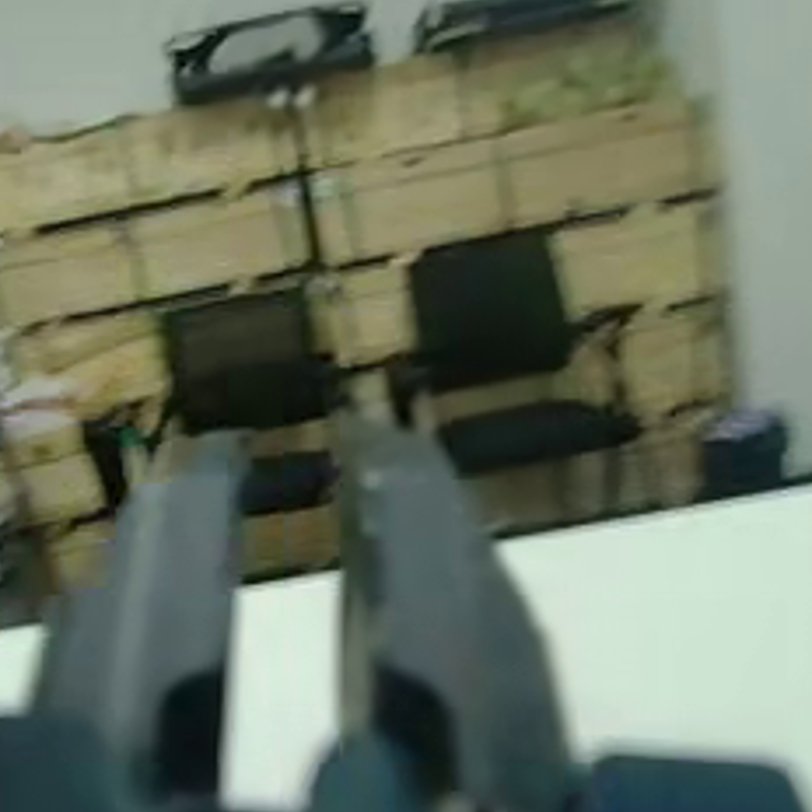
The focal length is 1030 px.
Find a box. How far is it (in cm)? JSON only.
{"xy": [624, 155], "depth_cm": 292.9}
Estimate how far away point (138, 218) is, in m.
3.005
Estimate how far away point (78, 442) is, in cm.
287.0
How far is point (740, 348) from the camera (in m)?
2.886
